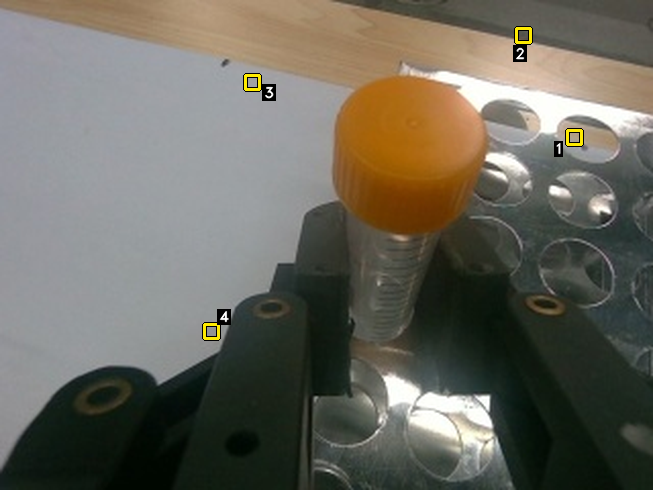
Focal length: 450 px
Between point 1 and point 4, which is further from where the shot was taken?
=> point 4
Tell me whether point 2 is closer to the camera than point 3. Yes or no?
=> no
